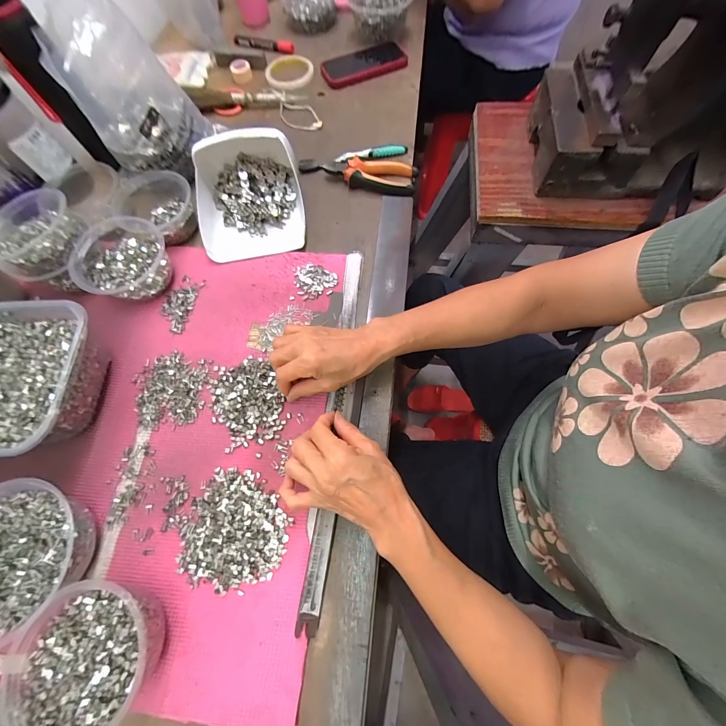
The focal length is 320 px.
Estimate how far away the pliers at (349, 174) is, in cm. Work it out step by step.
Edges: (298, 168), (414, 180)
True size parallel to the image plane ≈ 19.1 cm
Size in pixels = √((414 − 298)² + (180 − 168)²) = 117 px
Distance from the camera = focal length × true size / size in pixels = 320 × 19.1 / 117 = 52.2 cm
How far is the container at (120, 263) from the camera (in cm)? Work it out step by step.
Edges: (67, 264), (171, 265)
True size parallel to the image plane ≈ 14.3 cm
Size in pixels = √((171 − 67)² + (265 − 264)²) = 104 px
Distance from the camera = focal length × true size / size in pixels = 320 × 14.3 / 104 = 44.0 cm
